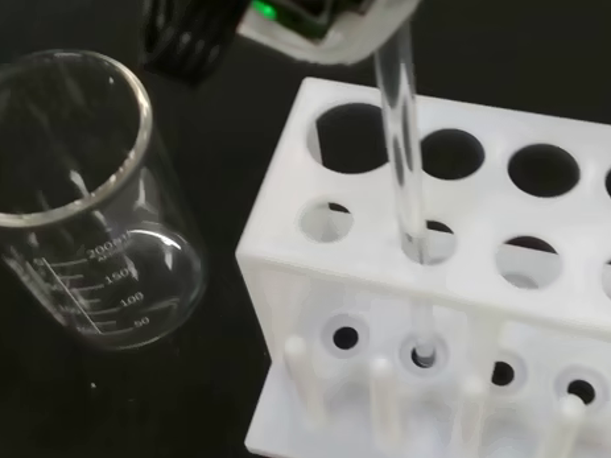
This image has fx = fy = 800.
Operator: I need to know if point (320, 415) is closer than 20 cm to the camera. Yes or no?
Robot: No.
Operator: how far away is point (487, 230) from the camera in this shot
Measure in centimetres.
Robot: 22.7 cm.
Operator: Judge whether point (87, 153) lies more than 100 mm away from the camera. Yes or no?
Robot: Yes.
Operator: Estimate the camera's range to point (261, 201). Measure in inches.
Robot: 9.6 in.
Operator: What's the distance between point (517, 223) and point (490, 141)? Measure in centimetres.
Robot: 3.0 cm.
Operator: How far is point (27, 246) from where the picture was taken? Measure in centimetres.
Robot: 24.9 cm.
